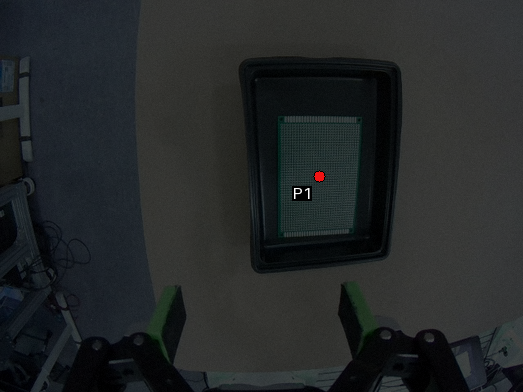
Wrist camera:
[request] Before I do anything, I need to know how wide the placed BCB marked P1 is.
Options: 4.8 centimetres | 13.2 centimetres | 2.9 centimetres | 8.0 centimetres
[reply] 8.0 centimetres
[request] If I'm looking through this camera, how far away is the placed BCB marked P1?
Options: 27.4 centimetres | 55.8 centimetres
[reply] 27.4 centimetres
